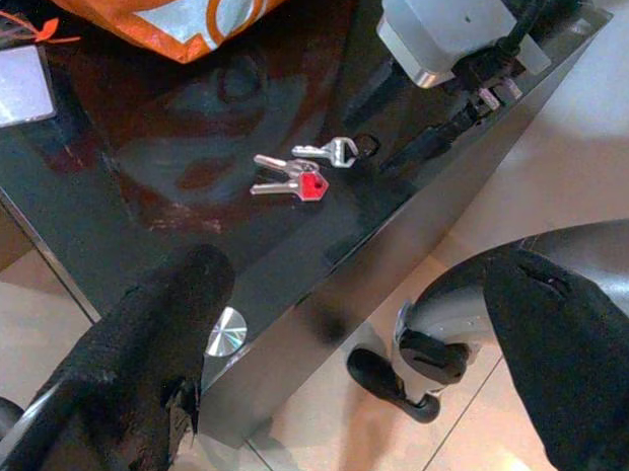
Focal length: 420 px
viewer distance to the point at (341, 139): 11.1 inches.
farther from viewpoint the point at (553, 320) vs the point at (93, 234): The point at (93, 234).
the point at (573, 42) camera distance: 15.6 inches.
camera range to the point at (463, 28): 6.7 inches.
viewer distance to the point at (514, 305): 3.5 inches.
the point at (376, 232) z distance from camera: 10.4 inches.
